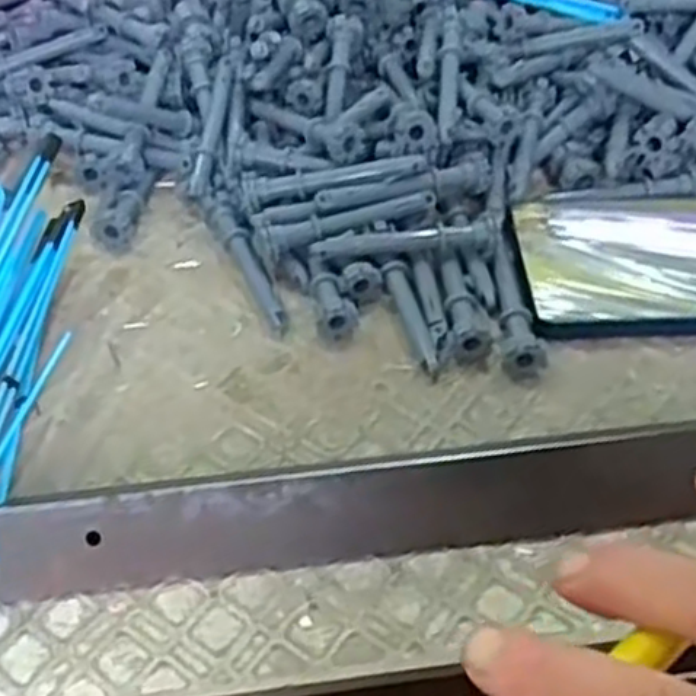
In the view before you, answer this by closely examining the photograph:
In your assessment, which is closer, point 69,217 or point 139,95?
point 69,217

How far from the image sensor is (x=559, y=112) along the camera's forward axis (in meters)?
0.559

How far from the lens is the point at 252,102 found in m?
0.565

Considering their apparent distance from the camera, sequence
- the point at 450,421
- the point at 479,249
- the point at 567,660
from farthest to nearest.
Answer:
the point at 479,249 → the point at 450,421 → the point at 567,660

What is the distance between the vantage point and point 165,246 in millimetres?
521

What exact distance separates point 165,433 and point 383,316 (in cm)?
12.5

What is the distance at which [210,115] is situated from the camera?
1.826 ft

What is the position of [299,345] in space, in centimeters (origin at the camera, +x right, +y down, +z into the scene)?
(-2.4, -0.1, 46.9)

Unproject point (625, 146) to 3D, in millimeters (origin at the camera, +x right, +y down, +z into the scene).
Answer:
(150, -109, 529)

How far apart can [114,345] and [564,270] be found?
24.4 centimetres

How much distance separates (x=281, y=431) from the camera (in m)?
0.430

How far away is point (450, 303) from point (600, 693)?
27.5cm

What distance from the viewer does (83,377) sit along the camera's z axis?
45.1 centimetres

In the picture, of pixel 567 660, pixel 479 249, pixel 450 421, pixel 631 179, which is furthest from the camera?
pixel 631 179

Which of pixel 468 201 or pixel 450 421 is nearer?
pixel 450 421

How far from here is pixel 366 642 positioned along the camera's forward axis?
362 mm

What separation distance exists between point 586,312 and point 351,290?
0.131m

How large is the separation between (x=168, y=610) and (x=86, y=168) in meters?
0.280

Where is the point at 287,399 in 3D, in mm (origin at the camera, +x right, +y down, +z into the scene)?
(-28, 24, 442)

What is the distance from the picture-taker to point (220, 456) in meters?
0.421

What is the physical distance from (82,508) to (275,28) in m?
0.348

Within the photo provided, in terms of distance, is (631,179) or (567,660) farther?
(631,179)

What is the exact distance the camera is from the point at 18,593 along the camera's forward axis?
37.1 centimetres
